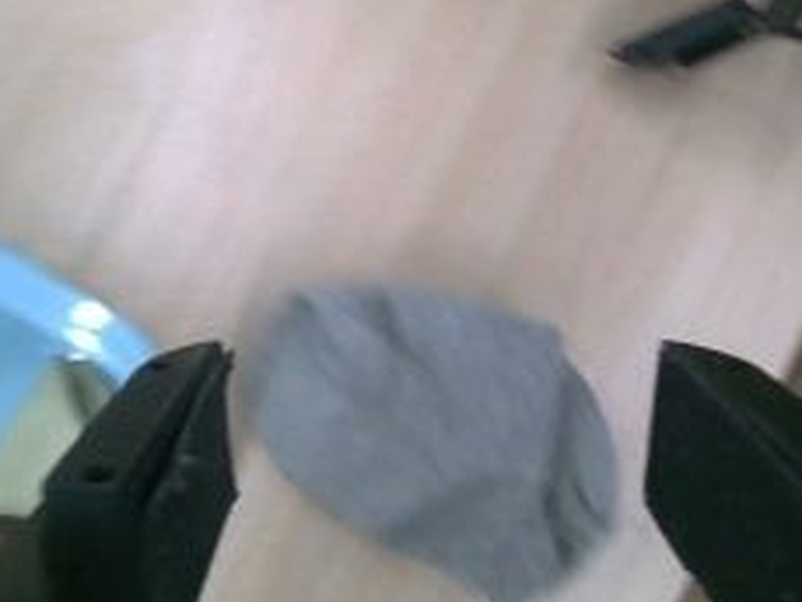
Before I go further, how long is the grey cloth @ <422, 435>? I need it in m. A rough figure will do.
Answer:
0.13 m
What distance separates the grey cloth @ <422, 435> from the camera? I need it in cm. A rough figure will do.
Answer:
23 cm
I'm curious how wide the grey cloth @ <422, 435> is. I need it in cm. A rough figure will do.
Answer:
8 cm
